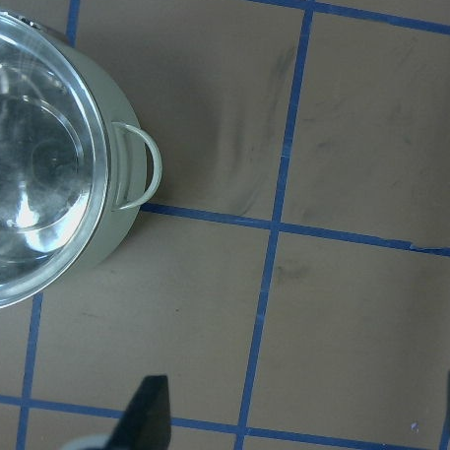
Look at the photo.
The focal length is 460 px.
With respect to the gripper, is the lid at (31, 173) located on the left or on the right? Left
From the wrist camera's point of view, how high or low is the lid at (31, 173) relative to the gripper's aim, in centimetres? Up: 7 centimeters
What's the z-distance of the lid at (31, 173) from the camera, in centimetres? 38 centimeters
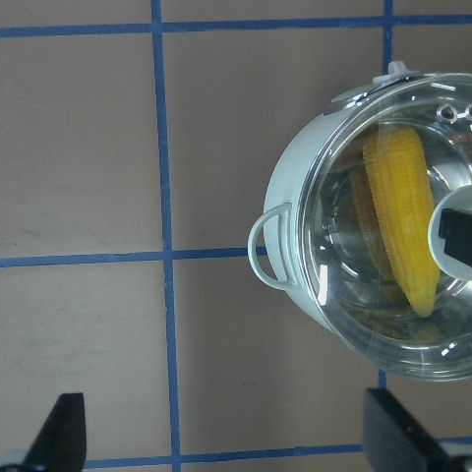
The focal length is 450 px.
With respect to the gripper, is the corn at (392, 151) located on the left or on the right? Right
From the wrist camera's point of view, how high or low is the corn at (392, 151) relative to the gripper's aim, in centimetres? Up: 11 centimeters
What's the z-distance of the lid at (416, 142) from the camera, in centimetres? 40 centimeters
